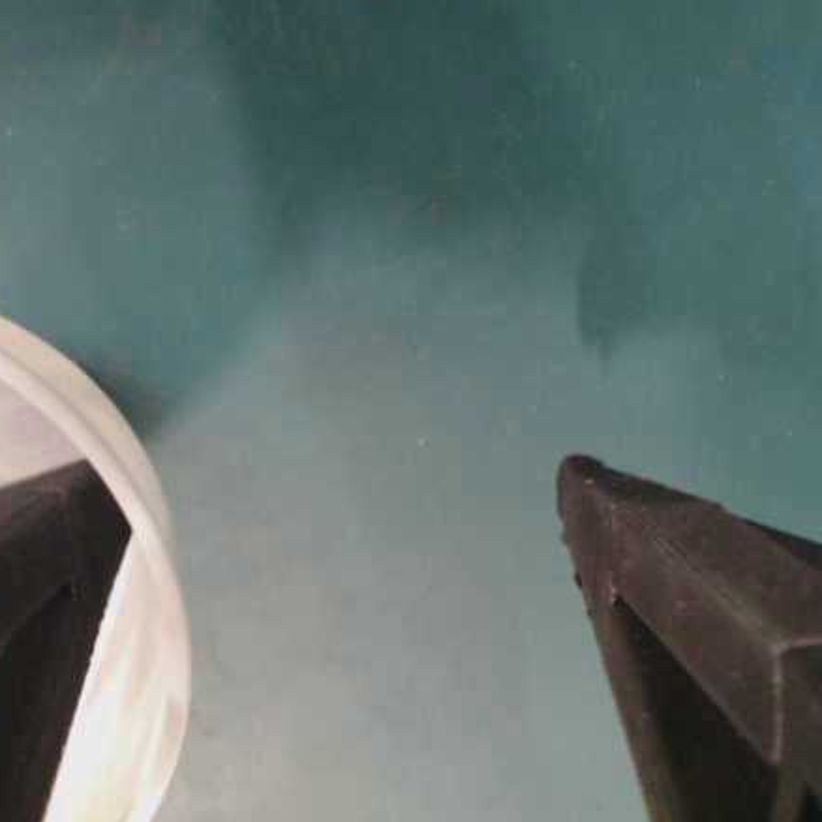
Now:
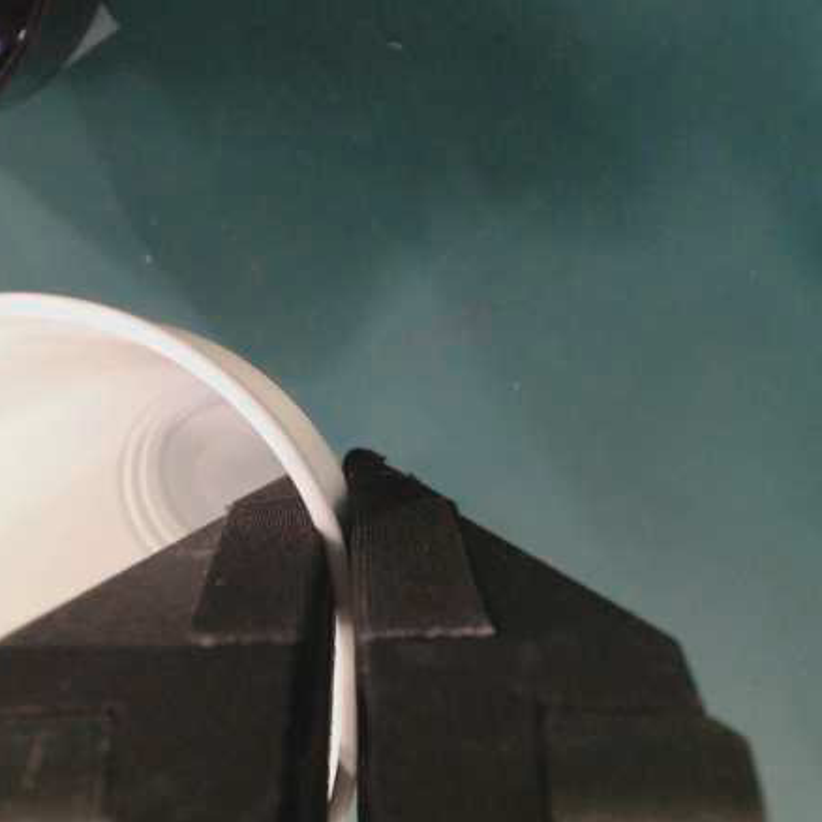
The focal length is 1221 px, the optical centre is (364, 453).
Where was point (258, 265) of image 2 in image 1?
[146, 236]
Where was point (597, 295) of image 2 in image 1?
[549, 373]
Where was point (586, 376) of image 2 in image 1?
[512, 460]
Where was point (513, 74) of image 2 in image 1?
[520, 84]
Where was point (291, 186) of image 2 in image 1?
[211, 149]
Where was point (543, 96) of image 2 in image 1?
[549, 122]
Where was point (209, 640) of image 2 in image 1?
on the gripper
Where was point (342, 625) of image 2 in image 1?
moved
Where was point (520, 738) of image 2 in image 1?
on the gripper
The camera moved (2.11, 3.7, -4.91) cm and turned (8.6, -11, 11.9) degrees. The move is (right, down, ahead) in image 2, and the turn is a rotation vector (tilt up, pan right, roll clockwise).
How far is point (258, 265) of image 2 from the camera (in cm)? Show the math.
Same point in image 1: (146, 236)
Lens distortion: small
Corrected for the turn = (146, 236) rotated by (-8.6, 11, -11.9) degrees = (363, 447)
Shift in y = 447 - 265 = 182 px
Pixels from centre = 447 - 453 = -6 px
Depth = (focal length * move down - pixels from centre * move ahead) / shift = (1221 * 3.7 - (-6) * (-4.91)) / 182 = (4517.7 - 29.46) / 182 = 4488.24 / 182 = 24.7 cm
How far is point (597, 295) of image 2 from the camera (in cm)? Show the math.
Same point in image 1: (549, 373)
Lens distortion: small
Corrected for the turn = (549, 373) rotated by (-8.6, 11, -11.9) degrees = (795, 493)
Shift in x = 795 - 597 = 198 px
Pixels from centre = 795 - 364 = 431 px
Depth = (focal length * move right - pixels from centre * move ahead) / shift = (1221 * 2.11 - 431 * (-4.91)) / 198 = (2576.31 - (-2116.21)) / 198 = 4692.52 / 198 = 23.7 cm
